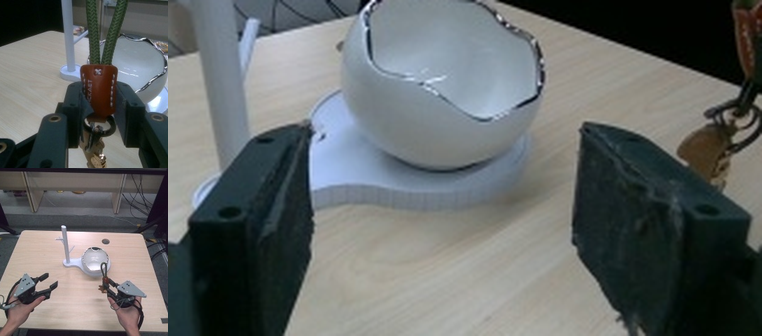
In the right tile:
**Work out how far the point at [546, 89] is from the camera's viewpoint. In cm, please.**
Approximately 51.1cm

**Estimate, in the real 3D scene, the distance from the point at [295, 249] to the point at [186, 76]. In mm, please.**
Approximately 443mm

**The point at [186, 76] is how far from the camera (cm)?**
Approximately 45.7cm

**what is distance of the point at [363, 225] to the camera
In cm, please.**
Approximately 32.6cm

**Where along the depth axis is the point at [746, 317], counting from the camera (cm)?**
Approximately 7.3cm

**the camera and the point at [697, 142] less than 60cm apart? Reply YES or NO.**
YES

